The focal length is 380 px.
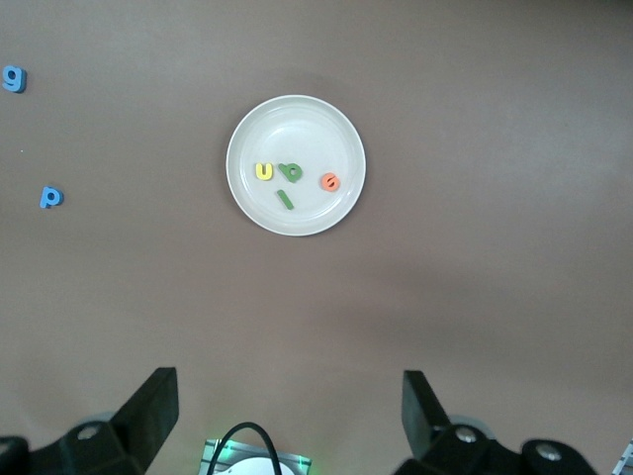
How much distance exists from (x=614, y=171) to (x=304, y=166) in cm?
48.1

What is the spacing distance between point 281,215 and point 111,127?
0.275 metres

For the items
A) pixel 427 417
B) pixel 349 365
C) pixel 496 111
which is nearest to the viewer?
pixel 427 417

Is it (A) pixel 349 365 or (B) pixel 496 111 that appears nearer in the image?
(B) pixel 496 111

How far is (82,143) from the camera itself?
21.71 inches

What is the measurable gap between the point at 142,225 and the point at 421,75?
47.0 cm

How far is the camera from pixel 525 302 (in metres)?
0.636

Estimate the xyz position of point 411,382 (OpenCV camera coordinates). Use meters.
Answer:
(0.033, 0.051, 0.135)

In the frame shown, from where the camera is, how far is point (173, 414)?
14.5 cm

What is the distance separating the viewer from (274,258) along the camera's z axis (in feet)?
1.984

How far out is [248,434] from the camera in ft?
2.239

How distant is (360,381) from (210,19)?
0.607m

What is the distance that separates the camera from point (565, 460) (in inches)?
3.62

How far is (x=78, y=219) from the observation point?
22.79 inches

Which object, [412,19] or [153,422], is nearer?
[153,422]

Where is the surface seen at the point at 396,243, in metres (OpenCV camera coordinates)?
(0.122, 0.008, 0.605)

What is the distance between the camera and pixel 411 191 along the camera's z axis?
0.585 m

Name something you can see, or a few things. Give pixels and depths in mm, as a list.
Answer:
- beige plate (297, 119): 546 mm
